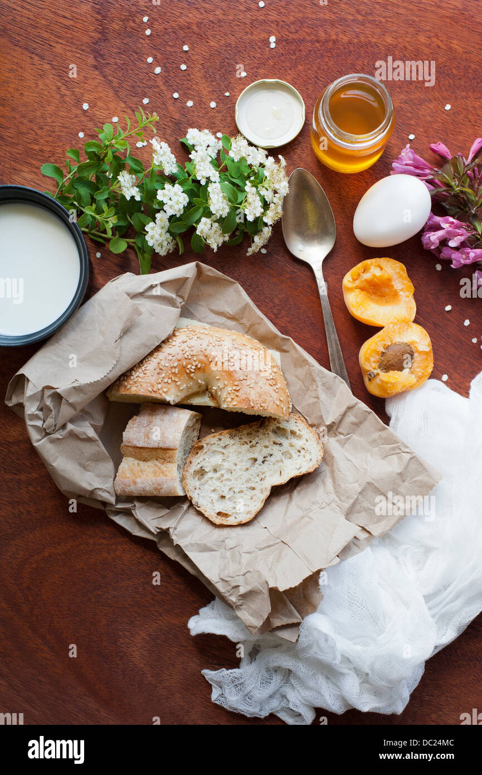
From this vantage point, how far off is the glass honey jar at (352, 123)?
16.3 inches
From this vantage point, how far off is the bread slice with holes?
16.9 inches
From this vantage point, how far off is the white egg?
16.0 inches
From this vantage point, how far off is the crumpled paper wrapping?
16.3 inches
